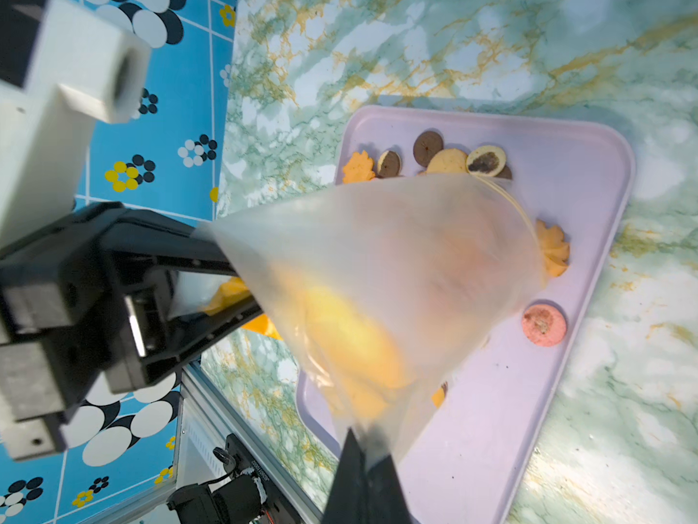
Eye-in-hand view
Going straight from the surface at 517,403 to the surface at 218,146 covers 62.1 centimetres.
The real-world distance between the surface at 186,209 and the surface at 261,393 is approximately 35.2 centimetres.
Of the surface at 517,403 and the surface at 20,97, the one sitting further away is the surface at 517,403.
By my estimate, the surface at 254,191 is 50.9 centimetres from the camera.
In camera coordinates, the surface at 435,20 has a depth of 30.7 centimetres.
In this image, the depth of the surface at 218,146 is roughly 63.0 centimetres.
The range from the camera to the surface at 261,393 is 51.7 centimetres.
